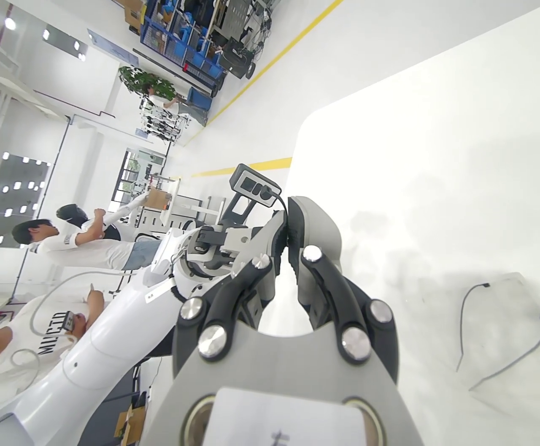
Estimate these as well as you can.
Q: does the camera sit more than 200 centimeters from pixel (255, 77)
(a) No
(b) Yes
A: b
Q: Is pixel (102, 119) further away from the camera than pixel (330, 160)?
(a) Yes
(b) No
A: a
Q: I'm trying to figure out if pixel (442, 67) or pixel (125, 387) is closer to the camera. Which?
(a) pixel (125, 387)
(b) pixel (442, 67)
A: b
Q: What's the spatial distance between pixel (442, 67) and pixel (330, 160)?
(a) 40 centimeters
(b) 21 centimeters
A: b
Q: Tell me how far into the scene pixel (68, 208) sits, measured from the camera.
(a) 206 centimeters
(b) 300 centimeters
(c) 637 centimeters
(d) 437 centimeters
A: a
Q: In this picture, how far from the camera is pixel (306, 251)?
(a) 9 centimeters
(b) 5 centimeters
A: a
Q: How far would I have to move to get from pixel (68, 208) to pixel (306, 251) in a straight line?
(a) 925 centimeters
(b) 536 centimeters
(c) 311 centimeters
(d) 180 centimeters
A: c
